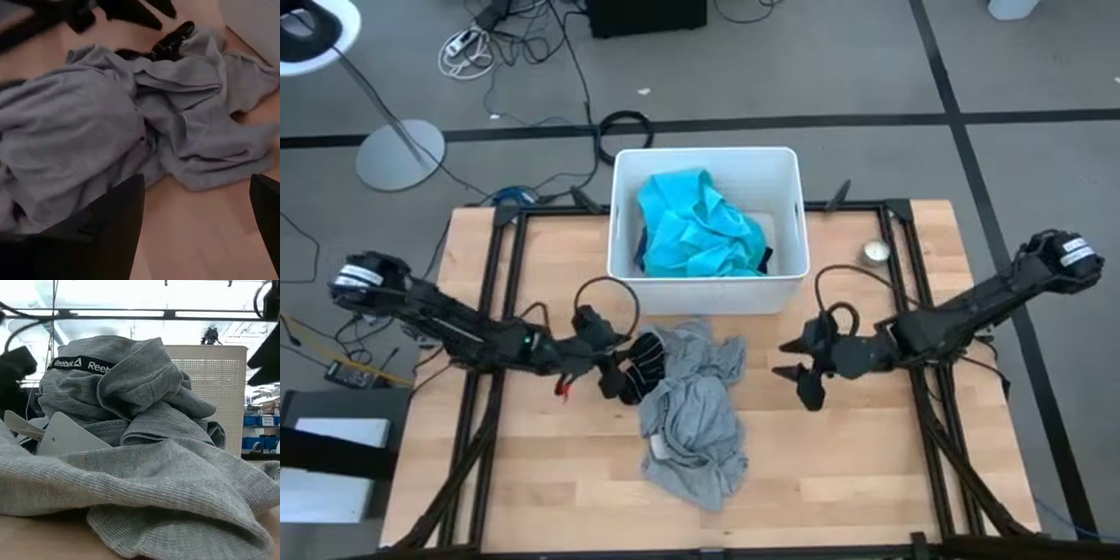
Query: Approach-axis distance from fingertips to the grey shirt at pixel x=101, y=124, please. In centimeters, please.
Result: 9.9 centimeters
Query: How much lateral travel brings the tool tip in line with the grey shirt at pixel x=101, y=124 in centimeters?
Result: Left: 6.9 centimeters
